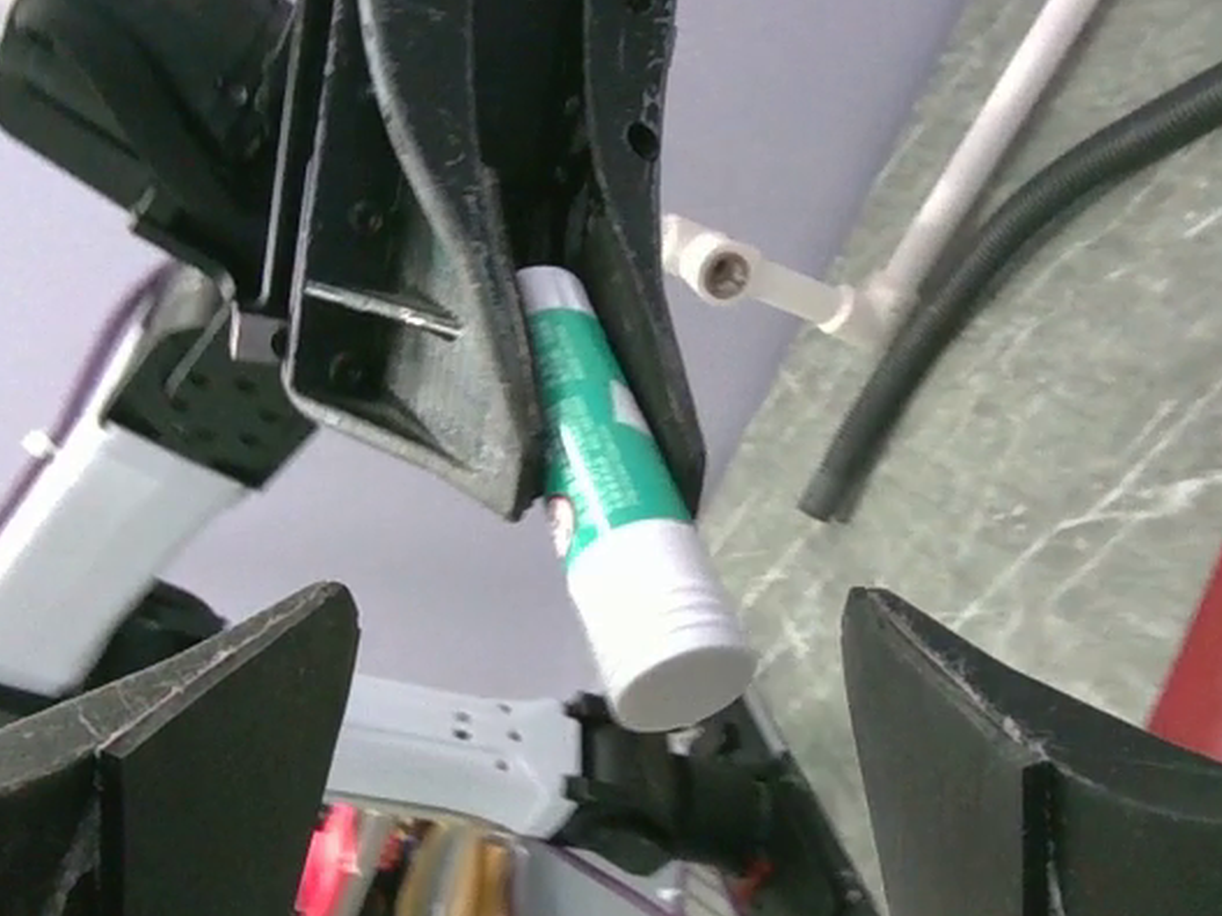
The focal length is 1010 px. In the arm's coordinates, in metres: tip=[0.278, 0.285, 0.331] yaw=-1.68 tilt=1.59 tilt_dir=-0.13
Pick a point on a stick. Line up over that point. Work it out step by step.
Stick: pixel (622, 495)
Where the gripper would land: right of the picture
Offset right in the picture ≈ 0.019 m (as if seen from straight overhead; perspective puts the point's pixel left of the landing spot)
Offset up in the picture ≈ 0.005 m
Picture right, in the arm's axes = (cos(yaw), sin(yaw)) = (cos(-1.68), sin(-1.68)) = (-0.109, -0.994)
Picture up, in the arm's axes = (-sin(yaw), cos(yaw)) = (0.994, -0.109)
Move = offset right · picture right + offset up · picture up = 0.019 · (-0.109, -0.994) + 0.005 · (0.994, -0.109) = (0.003, -0.019) m
New position = tip + move = (0.278, 0.285) + (0.003, -0.019) = (0.281, 0.266) m
Distance to move = √(0.003² + (-0.019)²) = 0.019 m
Lined up to begin with (within 0.02 m)? 0.019 < 0.02, so yes
